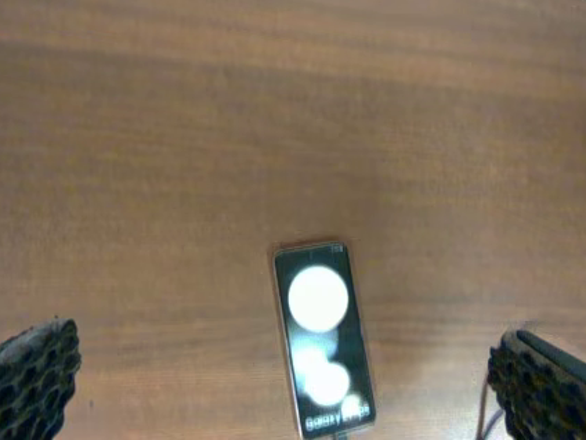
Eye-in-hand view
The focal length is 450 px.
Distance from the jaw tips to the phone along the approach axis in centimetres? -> 21.5cm.
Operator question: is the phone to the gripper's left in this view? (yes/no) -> No.
